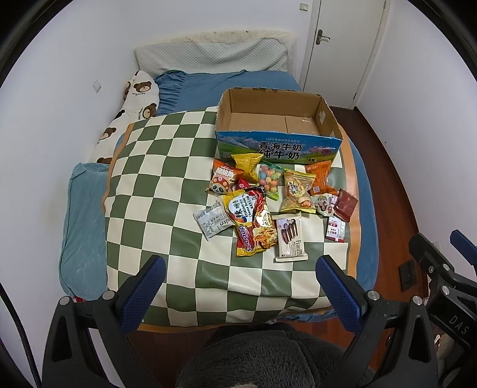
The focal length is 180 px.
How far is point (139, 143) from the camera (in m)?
0.612
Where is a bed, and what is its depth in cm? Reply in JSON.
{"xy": [208, 87], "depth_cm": 137.4}
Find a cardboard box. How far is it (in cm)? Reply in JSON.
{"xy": [277, 143], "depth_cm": 44.6}
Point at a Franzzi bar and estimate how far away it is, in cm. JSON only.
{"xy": [290, 238], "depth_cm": 42.6}
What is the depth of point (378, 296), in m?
0.063
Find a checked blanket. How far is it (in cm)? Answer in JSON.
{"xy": [155, 185], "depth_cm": 51.2}
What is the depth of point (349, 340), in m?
0.858
